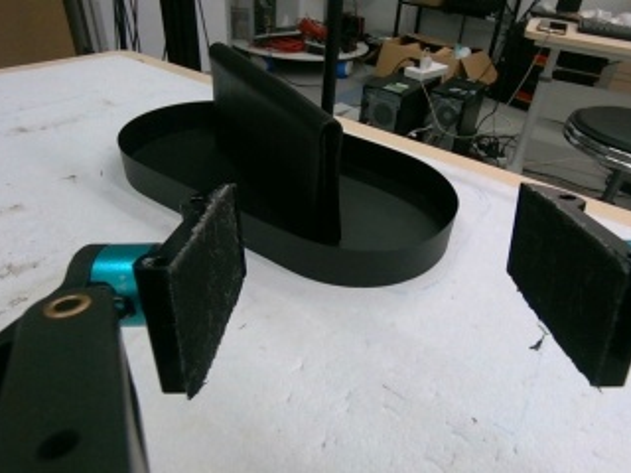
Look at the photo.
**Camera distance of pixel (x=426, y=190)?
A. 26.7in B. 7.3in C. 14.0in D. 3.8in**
C. 14.0in

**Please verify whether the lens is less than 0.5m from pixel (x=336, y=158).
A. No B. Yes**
B. Yes

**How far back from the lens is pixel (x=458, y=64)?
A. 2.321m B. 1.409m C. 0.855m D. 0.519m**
A. 2.321m

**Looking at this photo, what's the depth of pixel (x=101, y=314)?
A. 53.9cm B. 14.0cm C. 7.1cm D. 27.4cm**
C. 7.1cm

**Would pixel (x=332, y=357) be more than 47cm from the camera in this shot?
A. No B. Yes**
A. No

